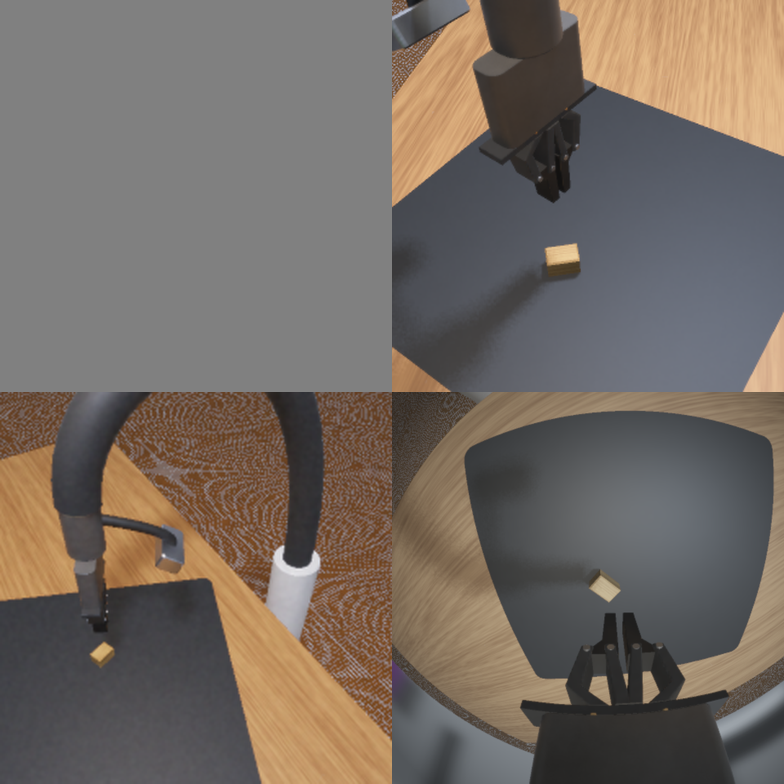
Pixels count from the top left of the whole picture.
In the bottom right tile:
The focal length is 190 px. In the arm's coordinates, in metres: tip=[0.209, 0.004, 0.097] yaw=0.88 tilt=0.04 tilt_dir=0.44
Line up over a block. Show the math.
Block: pixel (604, 586)
Spot straight below the gripper: (611, 574)
Gap right in the image ~ -0.009 m
Gap up in the image ~ -0.005 m
Image right, in the arm's axes = (cos(yaw), sin(yaw)) = (cos(0.88), sin(0.88)) = (0.637, 0.771)
Image up, in the arm's axes = (-sin(yaw), cos(yaw)) = (-0.771, 0.637)
Move = gap right * image right + gap up * image up = -0.009 * (0.637, 0.771) + (-0.005) * (-0.771, 0.637) = (-0.002, -0.010) m
Target = tip + move = (0.209, 0.004) + (-0.002, -0.010) = (0.207, -0.006) m
Distance to move = sqrt((-0.002)**2 + (-0.010)**2) = 0.010 m
Lined up already (within 0.02 m)? 0.010 < 0.02, so yes
